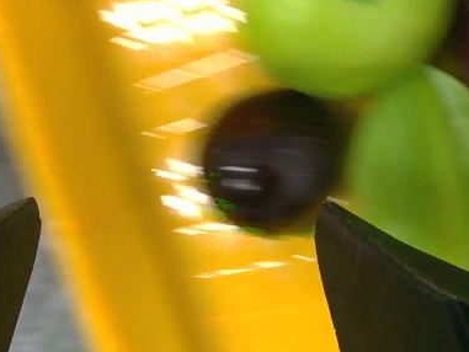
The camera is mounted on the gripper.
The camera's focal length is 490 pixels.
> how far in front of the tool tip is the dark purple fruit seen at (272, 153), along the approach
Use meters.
0.041
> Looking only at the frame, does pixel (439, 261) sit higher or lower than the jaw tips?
Lower.
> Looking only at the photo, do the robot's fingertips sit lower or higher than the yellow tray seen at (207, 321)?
Higher.
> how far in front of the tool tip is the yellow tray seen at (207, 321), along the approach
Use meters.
0.022
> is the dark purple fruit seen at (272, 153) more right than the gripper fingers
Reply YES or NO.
YES.
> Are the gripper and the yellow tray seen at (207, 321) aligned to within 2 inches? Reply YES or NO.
NO.
